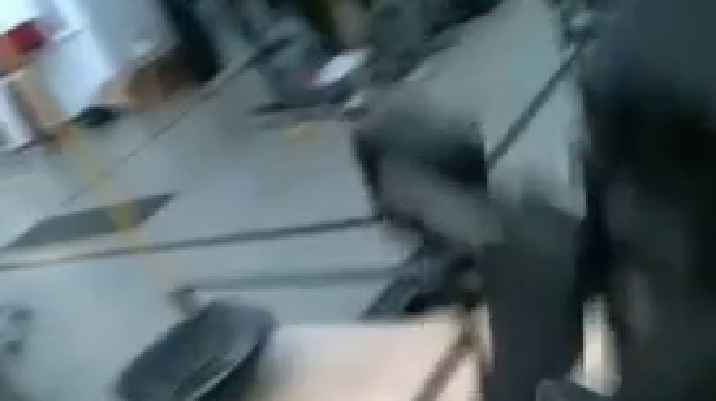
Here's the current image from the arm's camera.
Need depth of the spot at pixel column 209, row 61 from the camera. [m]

I'd say 5.29 m.

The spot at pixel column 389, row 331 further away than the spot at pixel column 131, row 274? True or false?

false

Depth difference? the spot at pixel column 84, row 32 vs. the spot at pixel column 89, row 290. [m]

My estimate is 1.40 m.

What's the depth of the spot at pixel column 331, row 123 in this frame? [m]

Roughly 4.25 m from the viewpoint.

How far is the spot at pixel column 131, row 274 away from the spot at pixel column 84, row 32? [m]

Approximately 2.10 m.

